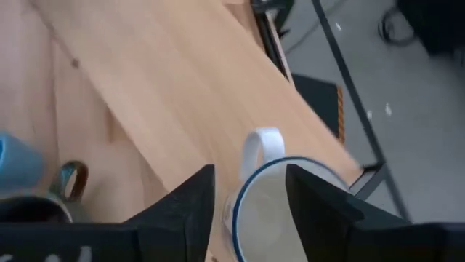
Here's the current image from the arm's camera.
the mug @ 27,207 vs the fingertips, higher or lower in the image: lower
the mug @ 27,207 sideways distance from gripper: left 23.1 cm
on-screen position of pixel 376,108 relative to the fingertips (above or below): above
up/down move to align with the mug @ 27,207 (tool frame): down 10.9 cm
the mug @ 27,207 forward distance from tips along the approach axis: 11.3 cm
